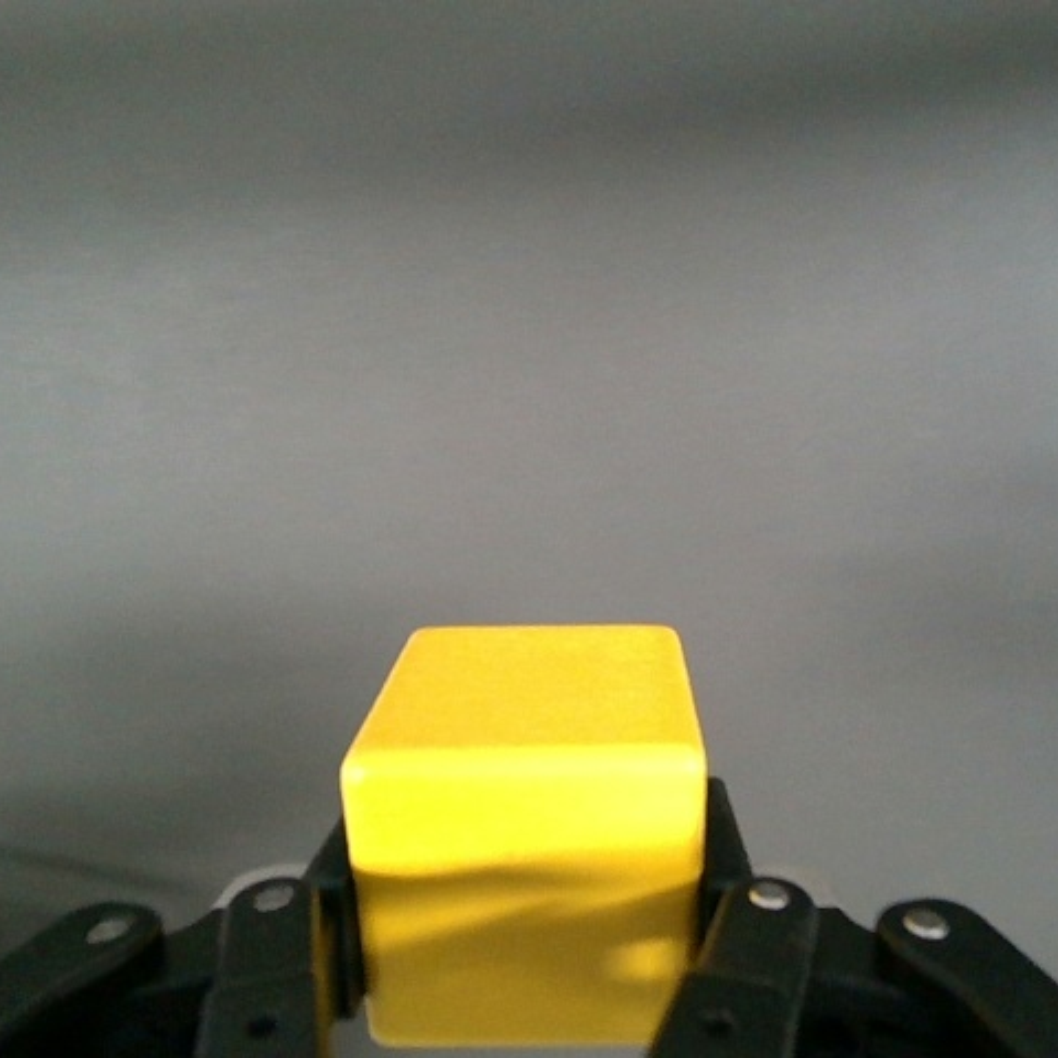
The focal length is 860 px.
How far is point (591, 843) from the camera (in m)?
0.12
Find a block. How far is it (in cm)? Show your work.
Location: (523, 772)
Edge pixels: (349, 837), (702, 833)
Apparent size = sqrt((702 - 349)^2 + (837 - 833)^2) = 353 px
True size: about 4.8 cm
Distance = focal length * true size / apparent size = 860 * 4.8 / 353 = 11.7 cm
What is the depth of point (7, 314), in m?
0.40
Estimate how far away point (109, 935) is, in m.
0.11
